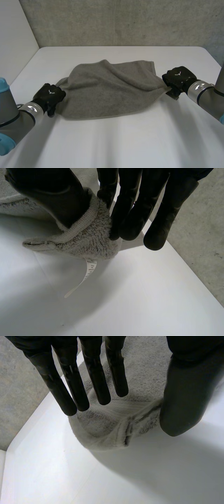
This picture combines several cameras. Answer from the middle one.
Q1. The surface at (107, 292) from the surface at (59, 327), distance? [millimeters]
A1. Roughly 91 mm.

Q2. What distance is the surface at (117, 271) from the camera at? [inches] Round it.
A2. I'd estimate 11 in.

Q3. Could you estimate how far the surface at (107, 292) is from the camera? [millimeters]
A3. 223 mm from the camera.

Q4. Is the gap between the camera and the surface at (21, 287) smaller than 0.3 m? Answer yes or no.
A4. Yes

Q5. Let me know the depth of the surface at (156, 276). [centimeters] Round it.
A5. The surface at (156, 276) sits about 35 cm away.

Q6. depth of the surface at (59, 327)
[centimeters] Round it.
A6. That's 15 cm.

